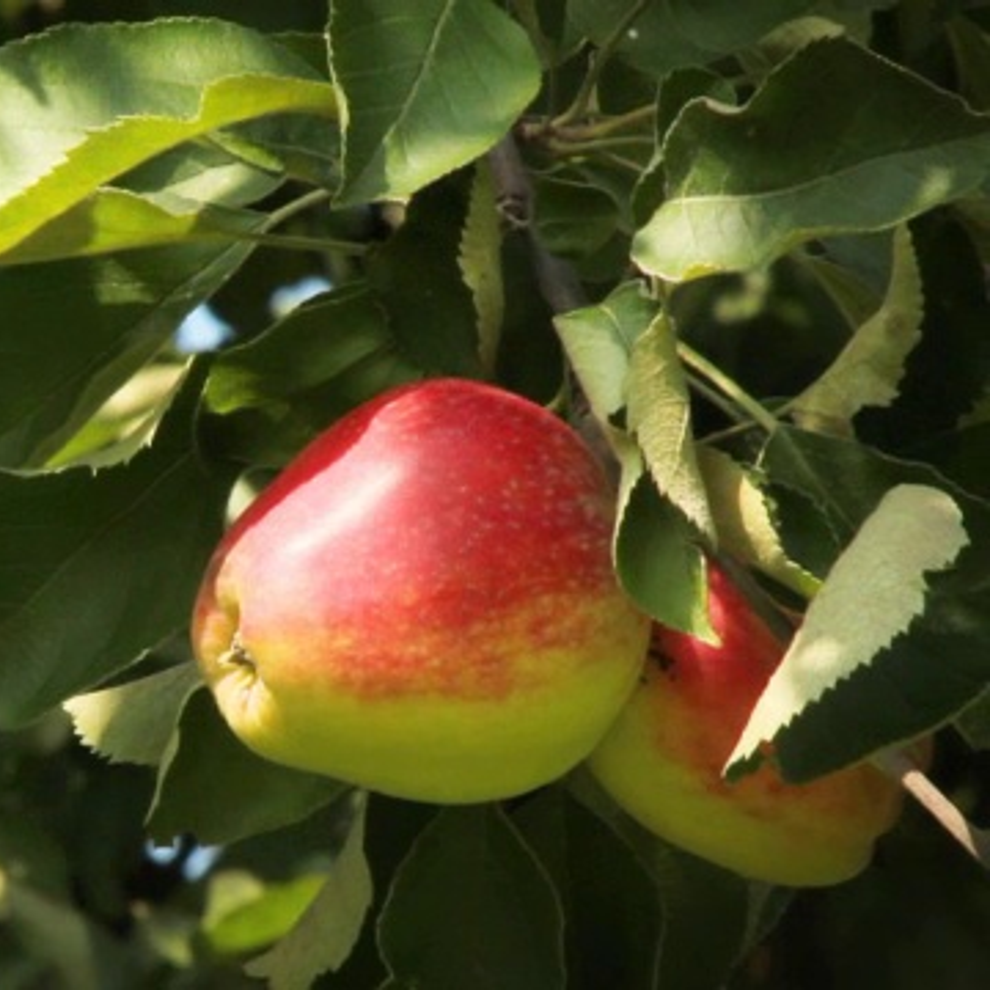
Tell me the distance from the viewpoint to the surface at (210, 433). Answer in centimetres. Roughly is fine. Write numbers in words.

eighty-four centimetres

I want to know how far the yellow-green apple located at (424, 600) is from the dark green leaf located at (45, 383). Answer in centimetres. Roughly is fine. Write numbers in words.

ten centimetres

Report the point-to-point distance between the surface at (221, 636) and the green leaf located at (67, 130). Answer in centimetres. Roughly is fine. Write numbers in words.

nine centimetres

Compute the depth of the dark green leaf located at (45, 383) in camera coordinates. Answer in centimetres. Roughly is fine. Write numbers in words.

eighty-four centimetres

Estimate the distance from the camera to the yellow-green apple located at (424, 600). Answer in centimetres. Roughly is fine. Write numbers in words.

seventy-seven centimetres

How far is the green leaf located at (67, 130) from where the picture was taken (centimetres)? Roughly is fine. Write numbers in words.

seventy-nine centimetres

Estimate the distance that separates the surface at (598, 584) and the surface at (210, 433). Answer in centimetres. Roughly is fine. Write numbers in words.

ten centimetres

